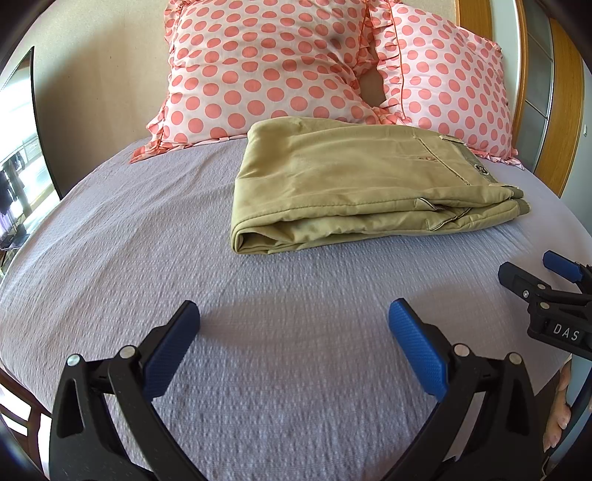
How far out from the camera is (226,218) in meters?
0.183

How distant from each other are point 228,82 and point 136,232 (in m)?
0.305

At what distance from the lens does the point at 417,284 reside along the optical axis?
13.3 centimetres

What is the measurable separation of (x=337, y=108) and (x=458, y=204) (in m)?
0.295

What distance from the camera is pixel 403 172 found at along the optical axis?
7.75 inches

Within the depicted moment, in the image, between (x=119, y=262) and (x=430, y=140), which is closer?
(x=119, y=262)

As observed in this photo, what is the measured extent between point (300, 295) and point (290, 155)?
166 mm

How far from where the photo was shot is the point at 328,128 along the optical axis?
0.908ft

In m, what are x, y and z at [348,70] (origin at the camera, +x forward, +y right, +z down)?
(0.386, 0.118, -0.381)

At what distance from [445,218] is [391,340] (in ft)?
0.336

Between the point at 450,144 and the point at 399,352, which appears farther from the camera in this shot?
the point at 450,144

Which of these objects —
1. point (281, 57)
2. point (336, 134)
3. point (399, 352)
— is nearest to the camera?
point (399, 352)

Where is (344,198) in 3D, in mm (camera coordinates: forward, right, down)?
(144, 32, -30)

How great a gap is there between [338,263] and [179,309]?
10.1 cm

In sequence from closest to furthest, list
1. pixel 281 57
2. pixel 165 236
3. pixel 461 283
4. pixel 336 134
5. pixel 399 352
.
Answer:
pixel 399 352, pixel 461 283, pixel 165 236, pixel 336 134, pixel 281 57

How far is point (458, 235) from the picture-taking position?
167mm

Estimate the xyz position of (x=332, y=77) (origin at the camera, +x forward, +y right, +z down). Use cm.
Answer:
(35.1, 7.2, -32.3)

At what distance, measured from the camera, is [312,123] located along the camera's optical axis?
28.4cm

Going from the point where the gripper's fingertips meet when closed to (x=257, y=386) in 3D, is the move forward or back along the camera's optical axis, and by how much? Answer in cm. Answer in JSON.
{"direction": "back", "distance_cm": 3.9}

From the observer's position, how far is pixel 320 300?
12.8cm

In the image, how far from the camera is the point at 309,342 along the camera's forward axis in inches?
4.30

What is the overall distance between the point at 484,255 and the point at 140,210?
33.7cm

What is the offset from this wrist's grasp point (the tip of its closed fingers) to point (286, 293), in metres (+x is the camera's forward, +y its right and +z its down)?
(0.002, -0.005, -0.005)

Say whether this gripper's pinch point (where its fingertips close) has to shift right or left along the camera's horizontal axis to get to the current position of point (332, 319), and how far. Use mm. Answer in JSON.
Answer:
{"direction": "right", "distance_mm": 21}

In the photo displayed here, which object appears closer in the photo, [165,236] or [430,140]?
[165,236]

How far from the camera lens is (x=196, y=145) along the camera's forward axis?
13.55 inches

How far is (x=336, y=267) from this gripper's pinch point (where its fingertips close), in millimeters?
37
